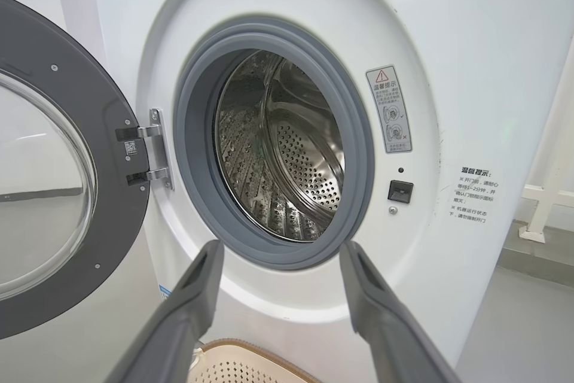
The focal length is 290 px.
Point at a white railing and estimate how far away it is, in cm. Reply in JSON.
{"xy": [550, 196], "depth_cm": 92.5}
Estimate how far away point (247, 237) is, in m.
0.504
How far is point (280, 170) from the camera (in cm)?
77.3
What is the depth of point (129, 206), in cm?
49.4
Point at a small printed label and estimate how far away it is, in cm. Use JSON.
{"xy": [382, 78], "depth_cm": 27.3}
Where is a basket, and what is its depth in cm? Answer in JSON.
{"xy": [234, 367], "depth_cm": 54.8}
